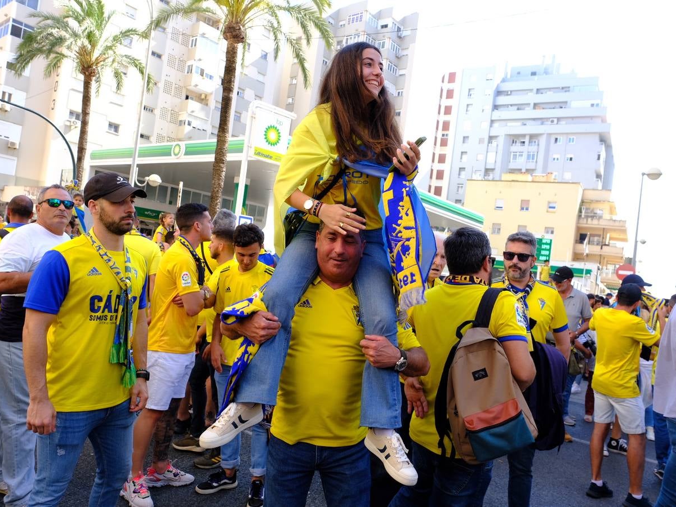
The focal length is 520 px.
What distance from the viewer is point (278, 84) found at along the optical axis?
180ft

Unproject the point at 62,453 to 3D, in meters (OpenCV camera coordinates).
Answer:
(-1.46, 1.06, 2.75)

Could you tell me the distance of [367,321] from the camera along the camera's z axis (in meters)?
2.46

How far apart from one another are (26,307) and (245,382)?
125 centimetres

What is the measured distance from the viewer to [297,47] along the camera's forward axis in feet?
56.8

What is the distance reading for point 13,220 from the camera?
17.0 feet

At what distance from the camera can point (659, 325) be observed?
25.2ft

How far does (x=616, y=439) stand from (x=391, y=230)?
6.42m

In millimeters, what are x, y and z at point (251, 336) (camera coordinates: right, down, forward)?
(-396, 382, 2371)

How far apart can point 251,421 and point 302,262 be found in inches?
31.0

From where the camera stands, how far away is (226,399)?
8.05ft

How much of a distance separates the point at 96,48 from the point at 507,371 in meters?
24.0

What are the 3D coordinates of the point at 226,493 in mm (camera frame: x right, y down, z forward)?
(-960, 2076, 4463)

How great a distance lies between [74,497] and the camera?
13.1 ft

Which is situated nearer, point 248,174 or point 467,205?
point 248,174

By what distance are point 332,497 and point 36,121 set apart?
41.6m

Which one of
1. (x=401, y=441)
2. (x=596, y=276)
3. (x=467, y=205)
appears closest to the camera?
(x=401, y=441)

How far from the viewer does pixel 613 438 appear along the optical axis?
279 inches

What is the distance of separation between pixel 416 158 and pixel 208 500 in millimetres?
3434

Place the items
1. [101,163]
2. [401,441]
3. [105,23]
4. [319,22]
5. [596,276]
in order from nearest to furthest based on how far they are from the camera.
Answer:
[401,441]
[319,22]
[105,23]
[101,163]
[596,276]

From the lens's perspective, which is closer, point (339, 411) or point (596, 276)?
point (339, 411)

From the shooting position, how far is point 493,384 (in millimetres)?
2720

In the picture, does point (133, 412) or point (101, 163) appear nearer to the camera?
point (133, 412)
